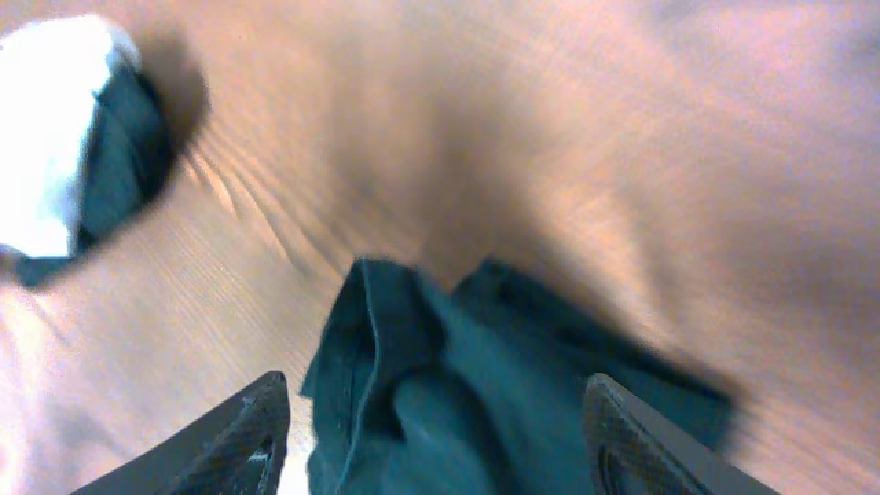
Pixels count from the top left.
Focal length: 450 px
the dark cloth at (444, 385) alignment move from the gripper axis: right 0.3 cm; down 6.0 cm
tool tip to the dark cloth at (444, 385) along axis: 7.4 cm
